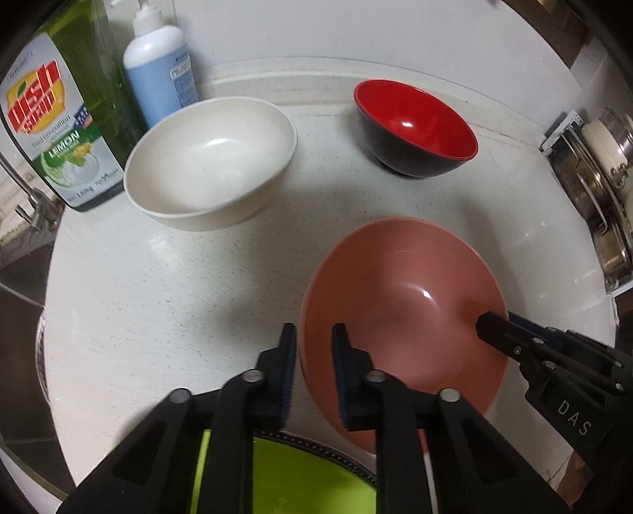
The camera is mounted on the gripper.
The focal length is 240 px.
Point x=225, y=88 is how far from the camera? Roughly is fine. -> about 20cm
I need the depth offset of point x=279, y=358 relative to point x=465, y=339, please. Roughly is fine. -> about -5cm
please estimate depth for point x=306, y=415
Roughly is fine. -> about 13cm
